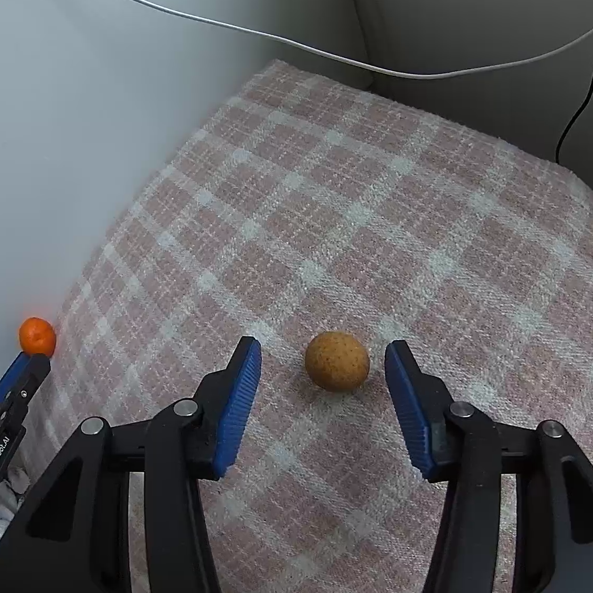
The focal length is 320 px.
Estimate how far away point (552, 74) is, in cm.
17.0
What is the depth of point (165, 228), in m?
0.202
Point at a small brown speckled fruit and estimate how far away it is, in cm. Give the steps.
Pixel: (336, 356)
Endpoints: (305, 361), (369, 361)
Size in the image = 369 − 305 = 64 px
True size ≈ 2.6 cm
Distance = focal length × true size / size in the image = 320 × 2.6 / 64 = 13.0 cm
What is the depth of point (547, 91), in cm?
18.7
